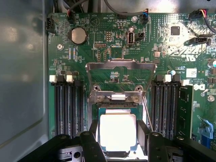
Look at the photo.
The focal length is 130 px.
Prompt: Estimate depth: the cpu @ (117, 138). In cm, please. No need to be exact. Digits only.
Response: 14

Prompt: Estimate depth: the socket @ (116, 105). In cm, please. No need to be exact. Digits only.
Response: 16

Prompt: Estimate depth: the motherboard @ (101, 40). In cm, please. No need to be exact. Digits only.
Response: 17

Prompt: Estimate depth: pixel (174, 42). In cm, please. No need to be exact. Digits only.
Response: 17

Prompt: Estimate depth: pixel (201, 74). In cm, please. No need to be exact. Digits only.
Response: 17

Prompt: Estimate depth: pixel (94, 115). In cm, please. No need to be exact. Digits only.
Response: 17

